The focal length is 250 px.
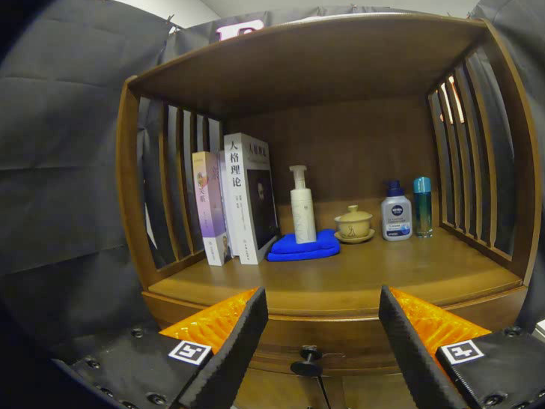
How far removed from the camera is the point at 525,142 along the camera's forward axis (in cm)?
14.5

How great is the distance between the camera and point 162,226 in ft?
3.15

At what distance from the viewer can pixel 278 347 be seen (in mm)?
257

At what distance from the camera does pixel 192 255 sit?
1.502ft

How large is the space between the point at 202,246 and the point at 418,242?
17.11 inches

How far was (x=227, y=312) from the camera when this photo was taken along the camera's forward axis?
0.399ft

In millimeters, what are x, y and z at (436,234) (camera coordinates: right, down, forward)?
(340, 77, 430)

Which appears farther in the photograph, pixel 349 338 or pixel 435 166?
pixel 435 166

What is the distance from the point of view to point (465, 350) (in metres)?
0.05

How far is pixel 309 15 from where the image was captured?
97.4 cm

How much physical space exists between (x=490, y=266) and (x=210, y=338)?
0.36 meters

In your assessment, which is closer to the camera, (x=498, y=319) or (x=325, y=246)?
(x=498, y=319)

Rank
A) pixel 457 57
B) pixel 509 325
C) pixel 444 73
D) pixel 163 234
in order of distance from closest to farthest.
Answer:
pixel 509 325 → pixel 457 57 → pixel 444 73 → pixel 163 234

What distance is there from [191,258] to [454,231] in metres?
0.53

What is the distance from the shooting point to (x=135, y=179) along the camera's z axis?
34.7 centimetres

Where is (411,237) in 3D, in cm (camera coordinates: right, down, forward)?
(28.3, 8.2, 44.5)

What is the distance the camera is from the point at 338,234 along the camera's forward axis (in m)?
0.50

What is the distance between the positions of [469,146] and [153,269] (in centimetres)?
56.6

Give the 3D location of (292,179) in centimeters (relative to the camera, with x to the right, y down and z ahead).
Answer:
(4.7, -6.9, 58.7)

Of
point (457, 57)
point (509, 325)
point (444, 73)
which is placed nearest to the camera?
point (509, 325)

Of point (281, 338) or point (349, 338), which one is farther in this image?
point (281, 338)

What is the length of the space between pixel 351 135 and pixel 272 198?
25.3cm

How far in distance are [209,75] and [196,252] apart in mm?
373
